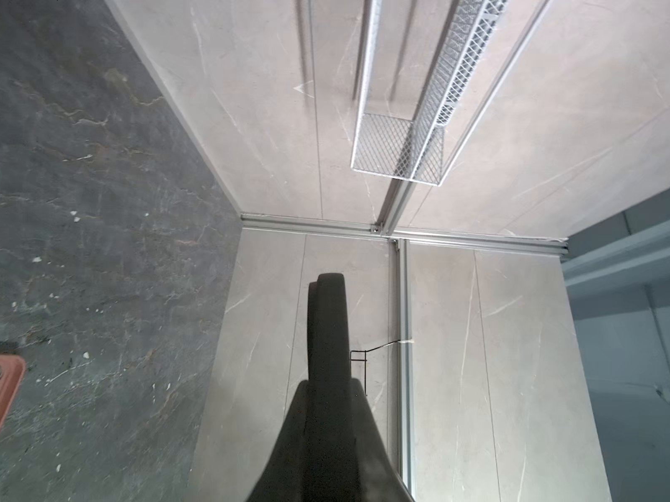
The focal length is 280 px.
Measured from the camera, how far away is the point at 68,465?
1.029 ft

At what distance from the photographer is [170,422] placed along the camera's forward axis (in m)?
0.513

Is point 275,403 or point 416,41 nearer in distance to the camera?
point 416,41

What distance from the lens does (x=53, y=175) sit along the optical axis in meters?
0.260

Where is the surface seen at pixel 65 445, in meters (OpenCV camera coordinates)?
(-0.291, 0.196, 0.308)

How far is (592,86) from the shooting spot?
1.237ft

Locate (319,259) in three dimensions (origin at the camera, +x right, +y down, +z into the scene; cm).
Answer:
(-4.6, 2.2, 83.2)

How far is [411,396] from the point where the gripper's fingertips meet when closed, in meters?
0.689

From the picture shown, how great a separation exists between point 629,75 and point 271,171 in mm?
588

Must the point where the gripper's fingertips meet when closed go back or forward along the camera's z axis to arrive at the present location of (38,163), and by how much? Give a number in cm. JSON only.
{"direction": "forward", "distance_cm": 14.9}

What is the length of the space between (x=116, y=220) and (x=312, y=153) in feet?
1.134

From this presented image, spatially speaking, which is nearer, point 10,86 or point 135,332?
point 10,86

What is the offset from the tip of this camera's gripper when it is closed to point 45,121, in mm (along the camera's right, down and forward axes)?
(-263, -158, 151)

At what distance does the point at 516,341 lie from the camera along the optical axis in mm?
764

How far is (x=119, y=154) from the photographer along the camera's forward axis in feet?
1.095

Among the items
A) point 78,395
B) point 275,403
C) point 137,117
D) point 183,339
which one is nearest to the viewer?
point 78,395

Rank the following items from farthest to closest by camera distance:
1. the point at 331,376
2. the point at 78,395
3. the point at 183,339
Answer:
the point at 183,339, the point at 78,395, the point at 331,376

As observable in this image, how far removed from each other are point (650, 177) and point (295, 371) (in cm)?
84.4

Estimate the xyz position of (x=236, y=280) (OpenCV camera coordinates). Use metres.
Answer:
(-0.284, 0.076, 0.807)

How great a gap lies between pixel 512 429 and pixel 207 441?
0.727 m

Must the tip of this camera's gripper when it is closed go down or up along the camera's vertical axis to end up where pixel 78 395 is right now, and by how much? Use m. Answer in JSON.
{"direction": "down", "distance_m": 0.105}

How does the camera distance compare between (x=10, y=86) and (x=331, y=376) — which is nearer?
(x=331, y=376)

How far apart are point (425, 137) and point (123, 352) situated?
50.6 cm

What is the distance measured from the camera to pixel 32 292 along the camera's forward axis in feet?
0.836

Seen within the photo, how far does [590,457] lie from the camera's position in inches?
26.67

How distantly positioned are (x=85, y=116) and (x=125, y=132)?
0.184ft

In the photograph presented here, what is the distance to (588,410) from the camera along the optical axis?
2.327 feet
